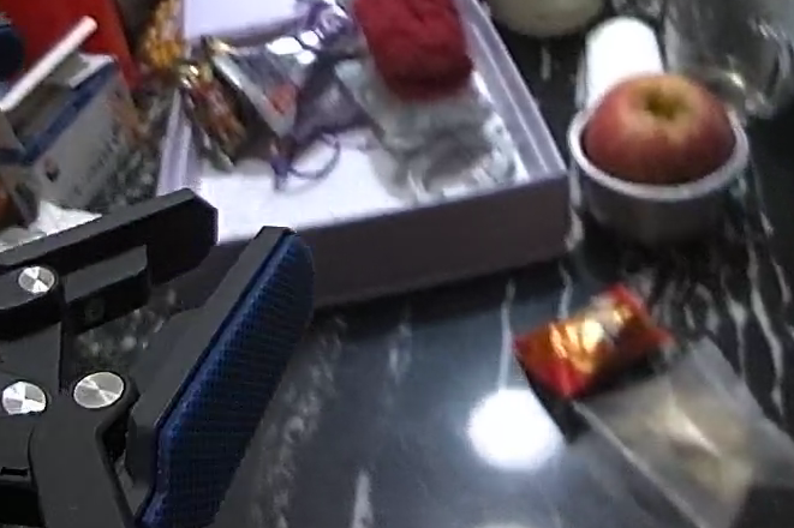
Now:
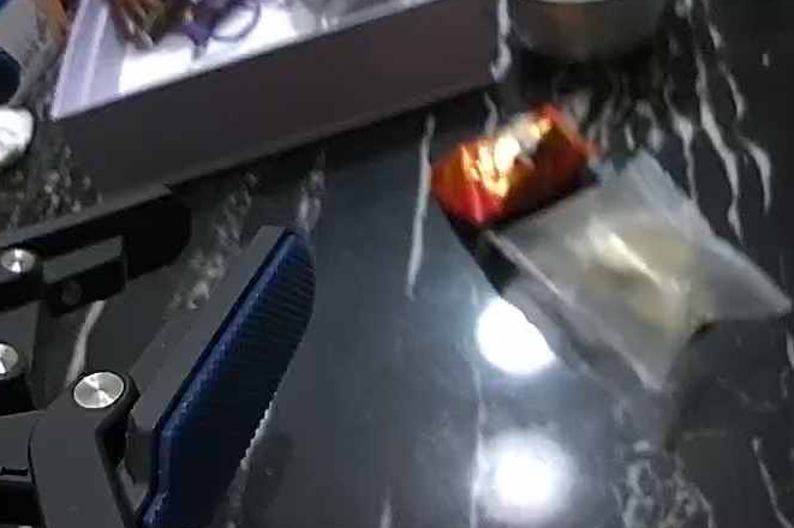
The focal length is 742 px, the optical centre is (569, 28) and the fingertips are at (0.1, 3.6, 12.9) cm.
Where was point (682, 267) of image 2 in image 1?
[736, 442]
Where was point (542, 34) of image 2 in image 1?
[615, 214]
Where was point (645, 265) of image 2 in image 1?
[706, 439]
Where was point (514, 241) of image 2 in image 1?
[595, 412]
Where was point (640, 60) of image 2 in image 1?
[700, 244]
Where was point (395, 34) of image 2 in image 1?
[484, 210]
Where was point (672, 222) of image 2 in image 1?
[729, 402]
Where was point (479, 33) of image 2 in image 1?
[559, 209]
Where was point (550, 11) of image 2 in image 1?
[630, 202]
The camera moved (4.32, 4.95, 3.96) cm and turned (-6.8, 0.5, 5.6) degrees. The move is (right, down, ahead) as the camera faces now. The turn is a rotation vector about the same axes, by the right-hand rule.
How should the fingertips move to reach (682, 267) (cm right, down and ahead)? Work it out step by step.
Match in image 1: (736, 442)
Lens distortion: too large to triangulate
Estimated depth ≈ 25.5 cm
Right of the camera ≈ 4.1 cm
Down from the camera ≈ 8.6 cm
From the fingertips = (right, down, depth) - fingertips = (4.1, 8.6, 25.5) - (0.1, 3.6, 12.9) = (4.0, 5.0, 12.6) cm
Is that point where the fingertips would close? no
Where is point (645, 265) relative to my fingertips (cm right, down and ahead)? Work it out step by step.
Match in image 1: (706, 439)
Lens distortion: too large to triangulate
Estimated depth ≈ 25.2 cm
Right of the camera ≈ 2.7 cm
Down from the camera ≈ 8.4 cm
From the fingertips = (right, down, depth) - fingertips = (2.7, 8.4, 25.2) - (0.1, 3.6, 12.9) = (2.6, 4.8, 12.3) cm
Is that point where the fingertips would close? no
